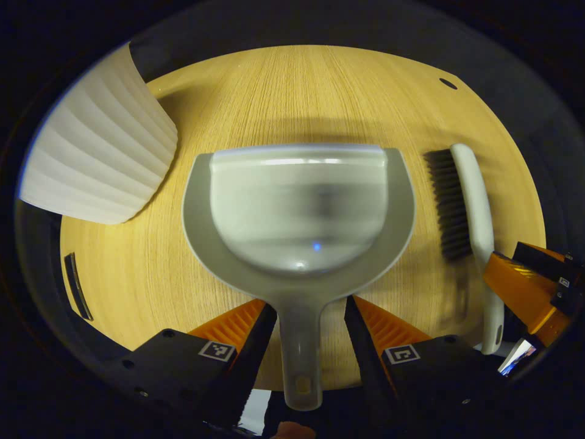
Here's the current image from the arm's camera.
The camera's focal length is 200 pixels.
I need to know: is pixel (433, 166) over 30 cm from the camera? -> no
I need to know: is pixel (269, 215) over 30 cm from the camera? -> no
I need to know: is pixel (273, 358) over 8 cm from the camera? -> yes
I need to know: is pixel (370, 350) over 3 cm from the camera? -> yes
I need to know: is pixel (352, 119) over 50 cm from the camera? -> no
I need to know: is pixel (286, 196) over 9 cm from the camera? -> yes
